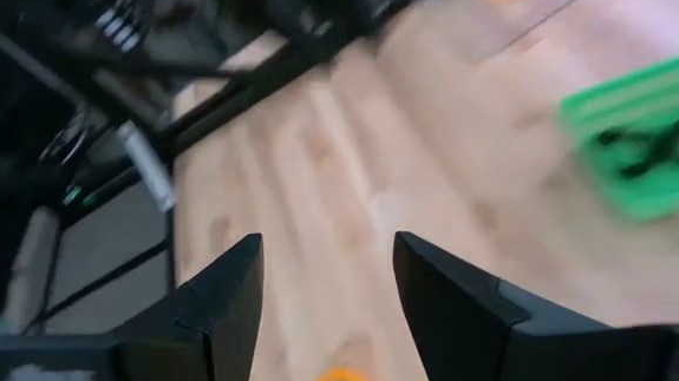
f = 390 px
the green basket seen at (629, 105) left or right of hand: right
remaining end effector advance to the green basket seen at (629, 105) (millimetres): 238
